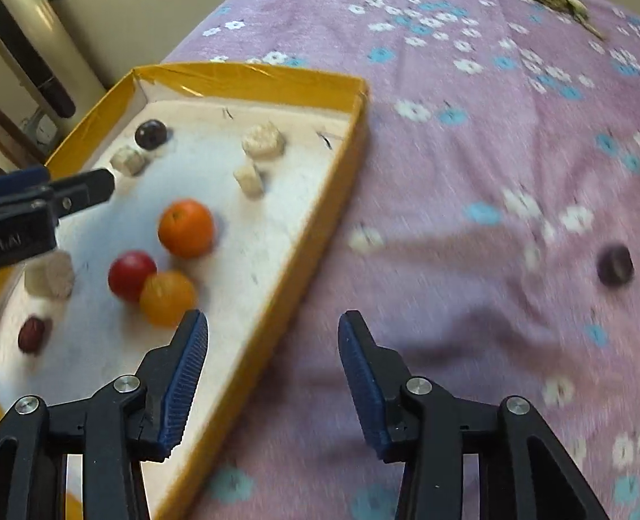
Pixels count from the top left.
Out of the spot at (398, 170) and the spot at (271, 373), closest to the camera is the spot at (271, 373).
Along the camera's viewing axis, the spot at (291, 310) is 17.1 cm out.
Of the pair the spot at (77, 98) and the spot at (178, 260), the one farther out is the spot at (77, 98).
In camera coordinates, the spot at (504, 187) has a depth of 19.4 cm.
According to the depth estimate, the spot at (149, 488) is 14.2 cm from the camera.
